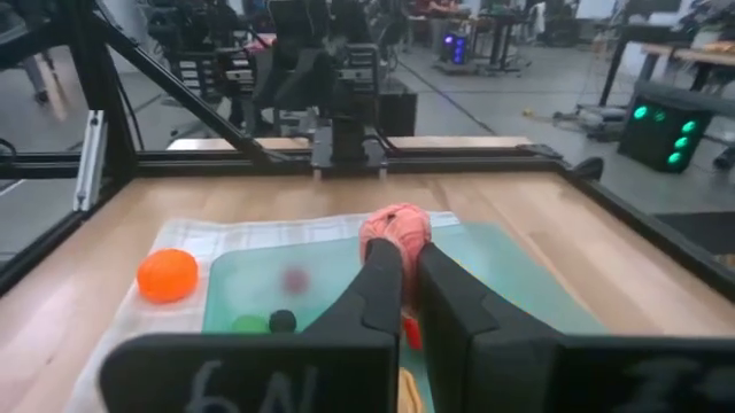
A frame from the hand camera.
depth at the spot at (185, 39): 73.0 in
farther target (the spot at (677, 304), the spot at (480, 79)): The spot at (480, 79)
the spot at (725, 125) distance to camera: 118.4 in
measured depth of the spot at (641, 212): 19.3 in
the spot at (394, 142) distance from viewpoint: 29.0 in
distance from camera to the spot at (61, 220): 18.4 in
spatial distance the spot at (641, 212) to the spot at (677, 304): 6.5 in
